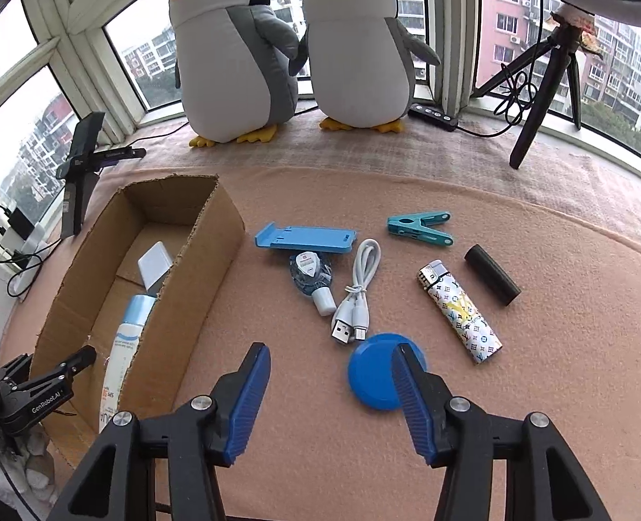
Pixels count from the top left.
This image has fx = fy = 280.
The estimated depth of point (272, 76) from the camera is 29.6 centimeters.
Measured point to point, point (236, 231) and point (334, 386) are 15.1 centimeters apart.
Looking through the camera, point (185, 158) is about 38.0 centimeters away.
